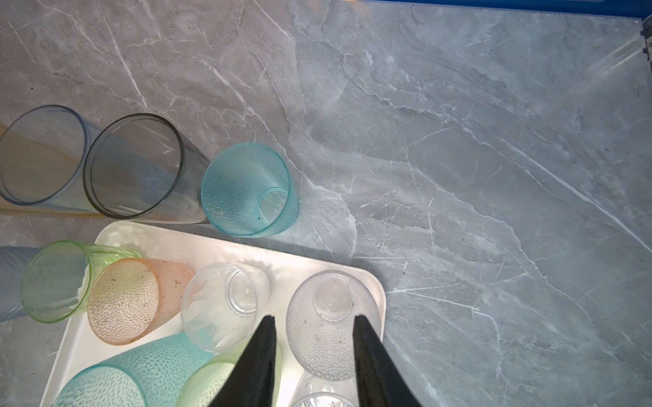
If I jog the gripper right, will it be heading away from the tall teal tumbler @ (261, 211)?
yes

Should the robot shift its gripper right or left to make more space between the gripper and the tray @ (195, 250)?
right

